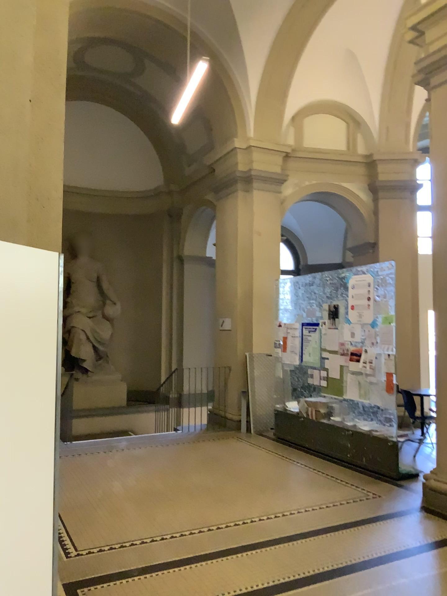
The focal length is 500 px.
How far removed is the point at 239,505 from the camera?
4578mm

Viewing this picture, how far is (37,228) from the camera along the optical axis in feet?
8.11

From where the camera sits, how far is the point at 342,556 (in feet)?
11.7

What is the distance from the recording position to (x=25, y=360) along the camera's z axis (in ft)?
6.25

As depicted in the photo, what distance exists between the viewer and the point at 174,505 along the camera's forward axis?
4527 millimetres

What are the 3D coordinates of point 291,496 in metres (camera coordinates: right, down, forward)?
(0.67, 2.01, 4.89)

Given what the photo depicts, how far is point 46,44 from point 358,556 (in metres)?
3.86

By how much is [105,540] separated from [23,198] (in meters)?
2.67

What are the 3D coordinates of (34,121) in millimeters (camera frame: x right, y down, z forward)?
(-968, -880, 2564)

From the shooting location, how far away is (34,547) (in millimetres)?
1929

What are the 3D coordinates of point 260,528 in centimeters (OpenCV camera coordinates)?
(31, 194, 406)

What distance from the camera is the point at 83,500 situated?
455cm

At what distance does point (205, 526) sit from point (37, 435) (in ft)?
8.48

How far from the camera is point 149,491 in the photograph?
491cm

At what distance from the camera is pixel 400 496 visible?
4.83 metres
